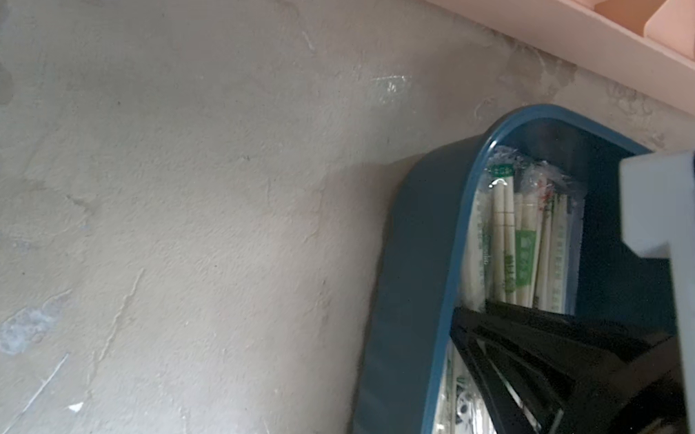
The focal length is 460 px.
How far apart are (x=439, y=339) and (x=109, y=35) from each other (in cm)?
16.4

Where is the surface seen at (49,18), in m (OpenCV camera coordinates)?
(-0.110, -0.068, 0.165)

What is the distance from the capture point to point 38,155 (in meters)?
0.164

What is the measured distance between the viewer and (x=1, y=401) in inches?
6.25

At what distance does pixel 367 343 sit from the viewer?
230mm

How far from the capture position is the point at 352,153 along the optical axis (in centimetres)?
22.6

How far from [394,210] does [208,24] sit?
0.378 ft

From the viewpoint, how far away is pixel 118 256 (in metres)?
0.177

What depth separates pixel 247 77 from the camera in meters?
0.201

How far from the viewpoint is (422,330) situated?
0.583 feet

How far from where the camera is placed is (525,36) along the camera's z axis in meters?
0.262

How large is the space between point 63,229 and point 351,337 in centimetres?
13.3

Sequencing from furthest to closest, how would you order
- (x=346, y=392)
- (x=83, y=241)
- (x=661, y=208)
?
(x=346, y=392)
(x=83, y=241)
(x=661, y=208)

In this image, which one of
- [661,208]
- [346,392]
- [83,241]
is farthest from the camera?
[346,392]

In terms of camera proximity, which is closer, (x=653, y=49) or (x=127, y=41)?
(x=127, y=41)

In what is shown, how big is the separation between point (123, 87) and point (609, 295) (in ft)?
0.907

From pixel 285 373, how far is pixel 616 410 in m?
0.130

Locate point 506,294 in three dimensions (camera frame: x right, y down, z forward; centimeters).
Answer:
(8.0, 3.7, 24.0)

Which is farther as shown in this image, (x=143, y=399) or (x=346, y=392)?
(x=346, y=392)

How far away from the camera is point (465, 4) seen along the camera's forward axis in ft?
0.770

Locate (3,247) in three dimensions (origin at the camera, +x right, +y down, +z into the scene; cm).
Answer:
(-12.3, 1.0, 15.9)

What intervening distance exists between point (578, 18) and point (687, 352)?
16.5cm

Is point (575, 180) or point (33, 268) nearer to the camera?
point (33, 268)
